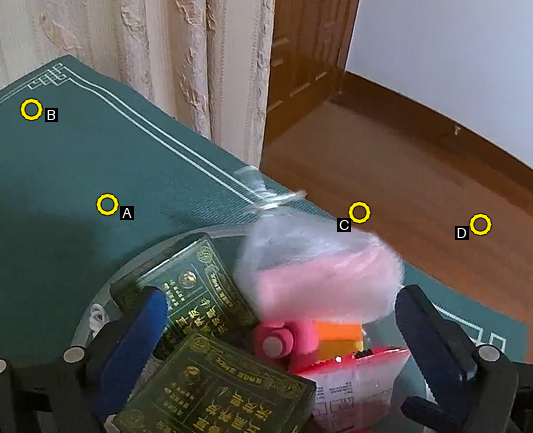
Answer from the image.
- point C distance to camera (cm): 122.2
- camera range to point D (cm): 122.3
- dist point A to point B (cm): 24.7
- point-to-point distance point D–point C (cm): 63.0
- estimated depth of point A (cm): 25.7
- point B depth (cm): 33.3
